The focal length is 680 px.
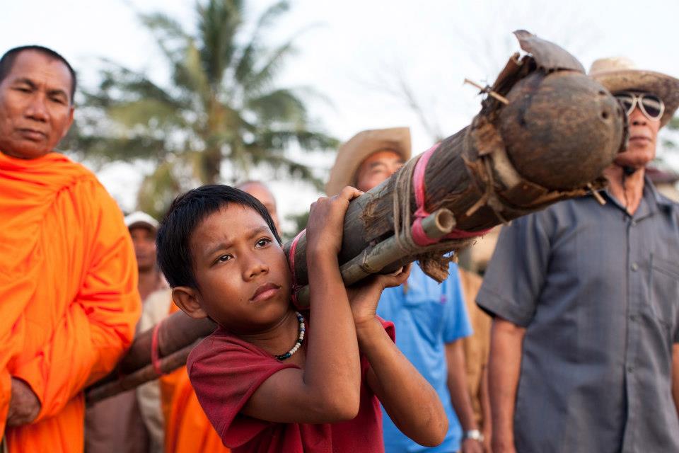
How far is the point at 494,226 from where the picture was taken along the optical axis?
1.38m

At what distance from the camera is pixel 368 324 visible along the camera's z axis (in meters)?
1.64

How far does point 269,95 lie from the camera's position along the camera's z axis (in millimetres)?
18250

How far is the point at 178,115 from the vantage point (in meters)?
17.8

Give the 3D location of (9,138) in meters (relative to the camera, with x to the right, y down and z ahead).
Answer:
(-1.35, -0.36, 2.79)

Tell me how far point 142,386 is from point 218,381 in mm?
3271

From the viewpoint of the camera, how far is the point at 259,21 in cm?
1855

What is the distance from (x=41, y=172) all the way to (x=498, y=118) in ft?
7.22

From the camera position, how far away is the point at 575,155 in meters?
1.18

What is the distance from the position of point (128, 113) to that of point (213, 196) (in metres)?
15.5

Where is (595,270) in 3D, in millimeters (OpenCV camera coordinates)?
(1053, 179, 2811)

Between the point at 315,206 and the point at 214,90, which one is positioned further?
the point at 214,90

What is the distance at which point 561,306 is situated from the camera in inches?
113

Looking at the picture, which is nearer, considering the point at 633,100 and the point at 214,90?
the point at 633,100

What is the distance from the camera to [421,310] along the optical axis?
3486 mm

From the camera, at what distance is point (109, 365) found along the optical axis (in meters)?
2.78

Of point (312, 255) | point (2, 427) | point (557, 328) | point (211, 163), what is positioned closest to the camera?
point (312, 255)

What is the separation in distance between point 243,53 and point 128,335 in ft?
54.3

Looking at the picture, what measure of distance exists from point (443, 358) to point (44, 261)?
2.00 metres

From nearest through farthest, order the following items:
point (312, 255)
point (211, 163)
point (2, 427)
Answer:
point (312, 255) < point (2, 427) < point (211, 163)

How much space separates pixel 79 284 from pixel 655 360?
236cm

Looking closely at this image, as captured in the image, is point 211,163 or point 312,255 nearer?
point 312,255

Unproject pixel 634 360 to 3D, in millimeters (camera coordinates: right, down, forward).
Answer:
(1188, 541, 2752)
